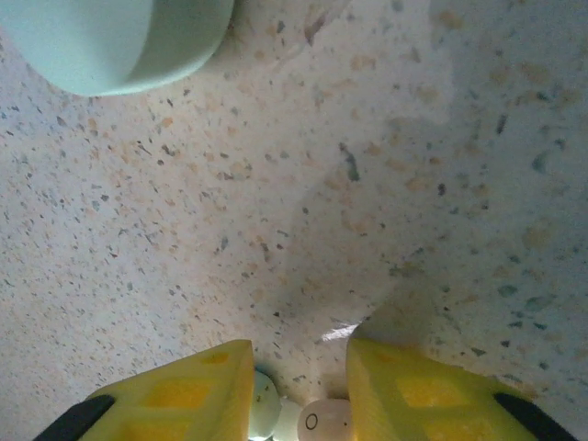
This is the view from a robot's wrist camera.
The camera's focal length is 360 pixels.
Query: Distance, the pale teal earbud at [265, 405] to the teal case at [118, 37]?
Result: 3.9 inches.
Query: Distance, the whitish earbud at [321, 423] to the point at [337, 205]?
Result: 2.4 inches.
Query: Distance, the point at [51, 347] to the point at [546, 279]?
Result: 8.8 inches.
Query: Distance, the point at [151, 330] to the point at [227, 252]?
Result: 2.4 inches.
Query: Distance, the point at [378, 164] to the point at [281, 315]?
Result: 2.0 inches.
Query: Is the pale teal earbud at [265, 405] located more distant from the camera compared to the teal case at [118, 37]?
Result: Yep.
